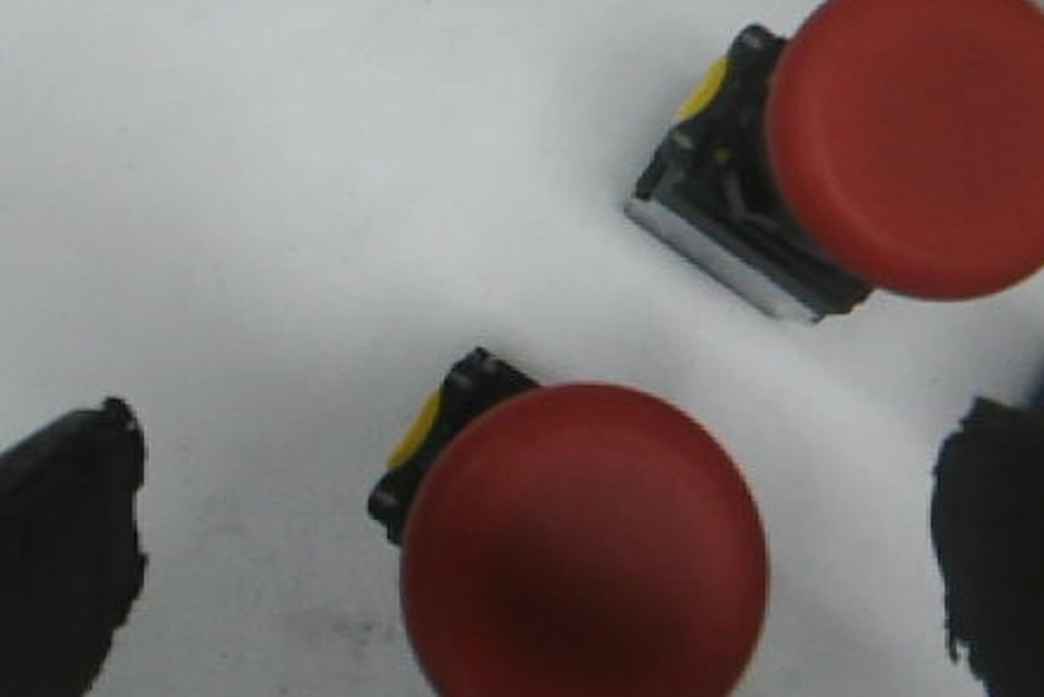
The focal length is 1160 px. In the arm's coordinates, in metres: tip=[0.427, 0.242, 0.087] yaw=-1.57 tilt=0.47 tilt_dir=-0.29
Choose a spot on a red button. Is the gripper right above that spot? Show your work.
Red button: at (586, 558)
Going straight down, the gripper lands at: (543, 554)
Gap right in the picture ≈ 0.004 m
Gap up in the picture ≈ 0.000 m
Picture right, in the arm's axes = (cos(yaw), sin(yaw)) = (cos(-1.57), sin(-1.57)) = (0.001, -1.000)
Picture up, in the arm's axes = (-sin(yaw), cos(yaw)) = (1.000, 0.001)
Move = gap right × picture right + gap up × picture up = 0.004 × (0.001, -1.000) + 0.000 × (1.000, 0.001) = (0.000, -0.004) m
New position = tip + move = (0.427, 0.242) + (0.000, -0.004) = (0.427, 0.238) m
Distance to move = √(0.000² + (-0.004)²) = 0.004 m
Lined up (within 0.02 m)? 0.004 < 0.02, so yes
